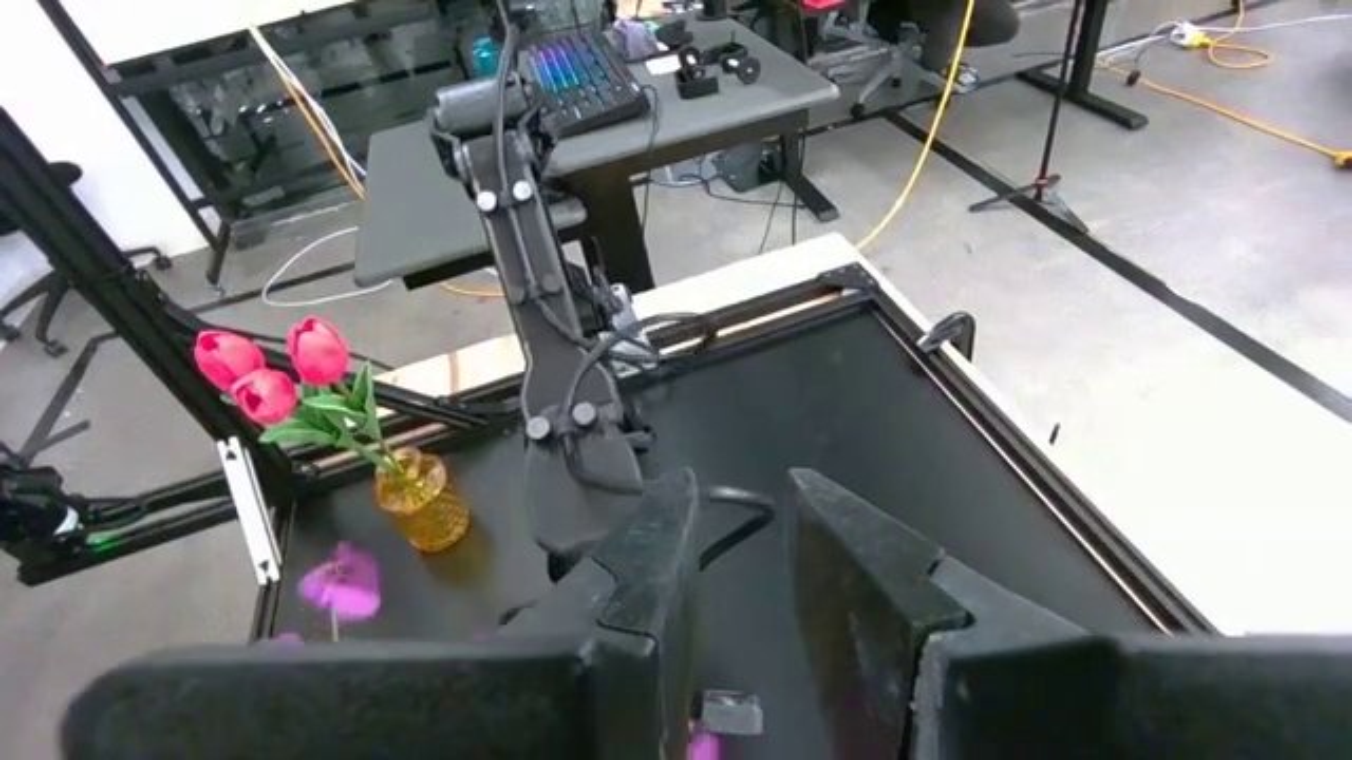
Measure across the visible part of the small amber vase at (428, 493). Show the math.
Physical size ≈ 6.7 cm
Endpoints: (395, 521), (451, 476)
Apparent size = √((451 - 395)² + (521 - 476)²) = 72 px
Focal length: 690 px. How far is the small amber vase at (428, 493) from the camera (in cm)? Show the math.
Distance = focal length × physical size / apparent size = 690 × 6.7 / 72 = 64.2 cm
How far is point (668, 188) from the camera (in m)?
3.077
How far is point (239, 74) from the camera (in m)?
3.115
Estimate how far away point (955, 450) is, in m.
0.684
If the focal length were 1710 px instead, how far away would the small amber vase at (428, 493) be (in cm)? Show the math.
Distance = focal length × physical size / apparent size = 1710 × 6.7 / 72 = 159.1 cm
